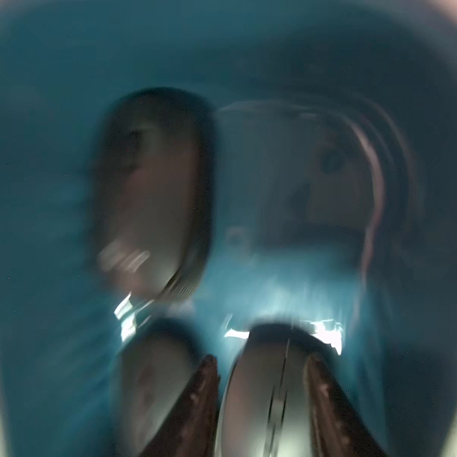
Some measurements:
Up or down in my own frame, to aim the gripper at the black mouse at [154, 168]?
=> up
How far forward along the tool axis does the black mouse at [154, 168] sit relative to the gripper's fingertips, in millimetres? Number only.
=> 48
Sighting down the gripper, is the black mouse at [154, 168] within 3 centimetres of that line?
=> No.
